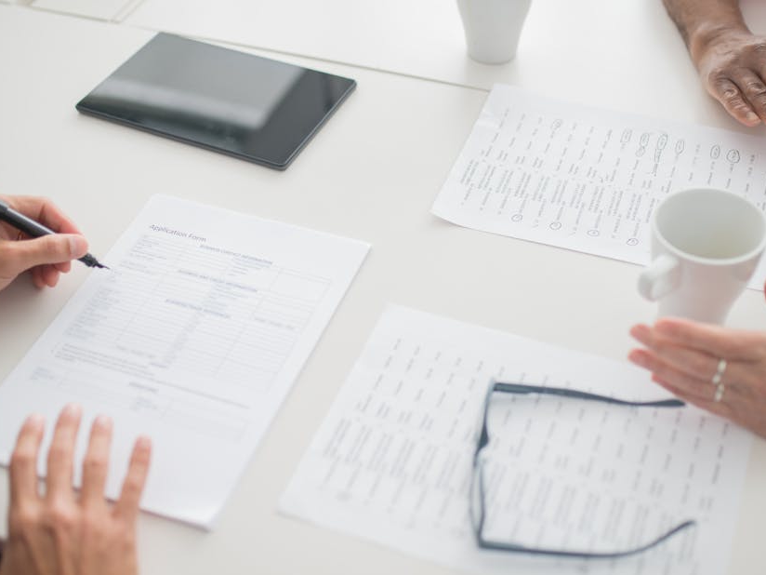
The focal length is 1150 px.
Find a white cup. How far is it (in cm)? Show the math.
Location: (702, 252)
Endpoints: (670, 314), (733, 193)
Apparent size = sqrt((733 - 670)**2 + (314 - 193)**2) = 136 px
True size ~ 8.7 cm
Depth = focal length * true size / apparent size = 1150 * 8.7 / 136 = 73.6 cm
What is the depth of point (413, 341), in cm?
77.0
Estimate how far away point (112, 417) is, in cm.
73.8
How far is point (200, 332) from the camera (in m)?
0.785
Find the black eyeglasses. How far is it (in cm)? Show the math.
Location: (481, 474)
Endpoints: (473, 459), (694, 521)
Apparent size = sqrt((694 - 473)**2 + (521 - 459)**2) = 230 px
True size ~ 13.7 cm
Depth = focal length * true size / apparent size = 1150 * 13.7 / 230 = 68.5 cm
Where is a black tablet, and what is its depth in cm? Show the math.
Location: (218, 100)
Endpoints: (98, 86), (332, 111)
Apparent size = sqrt((332 - 98)**2 + (111 - 86)**2) = 235 px
True size ~ 19.7 cm
Depth = focal length * true size / apparent size = 1150 * 19.7 / 235 = 96.4 cm
